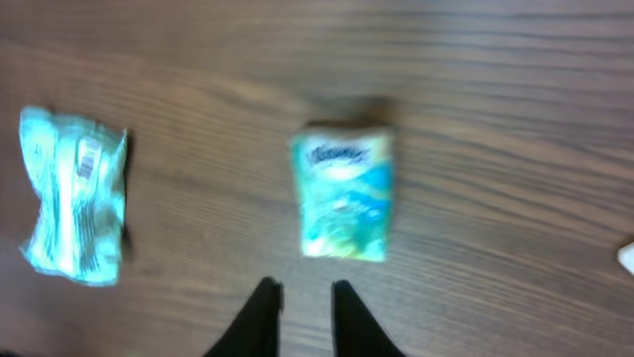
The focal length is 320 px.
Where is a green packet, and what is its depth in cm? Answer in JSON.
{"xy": [73, 150], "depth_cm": 21.5}
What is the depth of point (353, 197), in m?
0.17
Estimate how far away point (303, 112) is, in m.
0.19
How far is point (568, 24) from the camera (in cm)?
14.8
